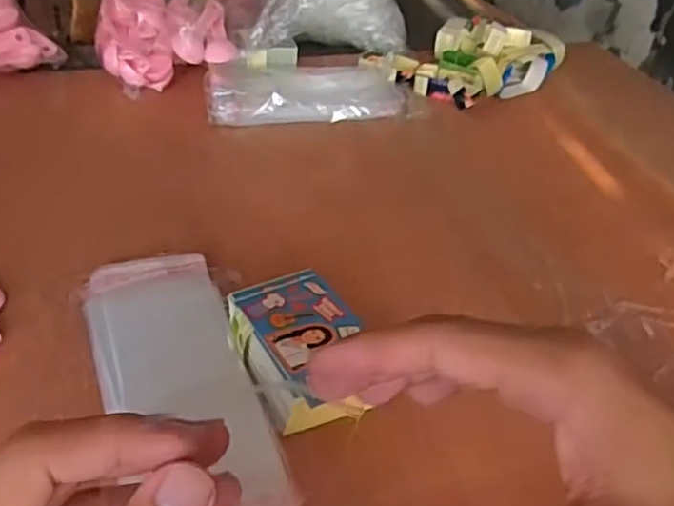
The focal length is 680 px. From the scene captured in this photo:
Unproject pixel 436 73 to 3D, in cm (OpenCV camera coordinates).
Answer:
(12.1, -21.8, 83.3)

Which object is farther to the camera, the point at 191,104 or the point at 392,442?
the point at 191,104

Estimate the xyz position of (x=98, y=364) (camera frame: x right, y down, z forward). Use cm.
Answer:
(-14.8, 6.9, 41.7)

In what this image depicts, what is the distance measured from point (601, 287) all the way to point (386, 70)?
0.402 metres

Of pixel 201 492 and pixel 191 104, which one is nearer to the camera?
pixel 201 492

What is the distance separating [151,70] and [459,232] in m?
0.400

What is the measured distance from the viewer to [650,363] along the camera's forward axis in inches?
18.57

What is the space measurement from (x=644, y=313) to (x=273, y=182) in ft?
1.064

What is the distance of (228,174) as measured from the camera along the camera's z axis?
2.052 feet

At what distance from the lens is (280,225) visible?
1.852 ft

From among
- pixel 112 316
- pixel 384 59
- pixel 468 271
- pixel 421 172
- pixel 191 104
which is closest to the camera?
pixel 112 316

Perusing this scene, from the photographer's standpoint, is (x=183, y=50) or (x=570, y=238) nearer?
(x=570, y=238)

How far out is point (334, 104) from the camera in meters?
0.732

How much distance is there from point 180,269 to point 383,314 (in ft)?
0.500

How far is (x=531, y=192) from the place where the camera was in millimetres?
653

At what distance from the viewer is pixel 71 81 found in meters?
0.758

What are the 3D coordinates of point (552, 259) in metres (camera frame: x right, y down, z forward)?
(0.177, 0.005, 0.562)

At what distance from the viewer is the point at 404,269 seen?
0.529m

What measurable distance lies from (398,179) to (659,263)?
23.5 cm

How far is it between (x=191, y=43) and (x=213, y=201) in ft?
0.791

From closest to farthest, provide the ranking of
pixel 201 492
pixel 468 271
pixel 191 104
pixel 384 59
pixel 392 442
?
pixel 201 492 < pixel 392 442 < pixel 468 271 < pixel 191 104 < pixel 384 59

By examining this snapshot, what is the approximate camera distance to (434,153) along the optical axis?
27.17 inches

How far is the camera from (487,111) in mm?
796
